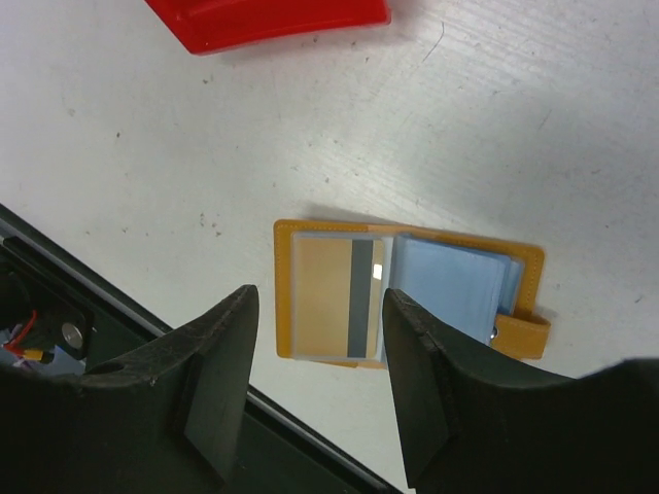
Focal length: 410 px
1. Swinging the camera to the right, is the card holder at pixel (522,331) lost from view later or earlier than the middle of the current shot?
Later
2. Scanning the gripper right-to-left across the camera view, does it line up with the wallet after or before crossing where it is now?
Before
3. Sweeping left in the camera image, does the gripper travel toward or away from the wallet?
Away from
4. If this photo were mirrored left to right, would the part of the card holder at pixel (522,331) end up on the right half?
No
